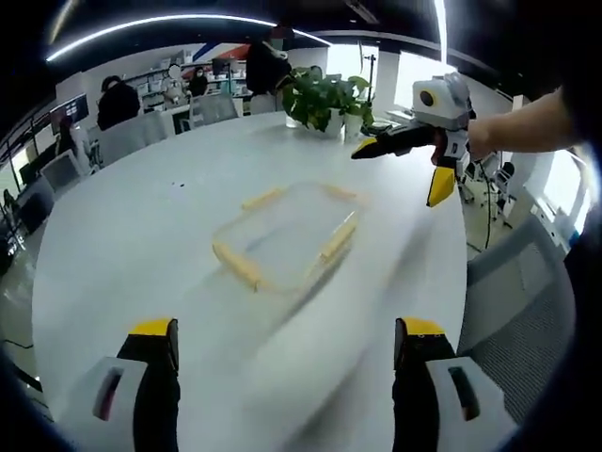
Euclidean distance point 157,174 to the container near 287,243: 0.47 m
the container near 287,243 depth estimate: 0.29 m
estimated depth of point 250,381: 0.15 m
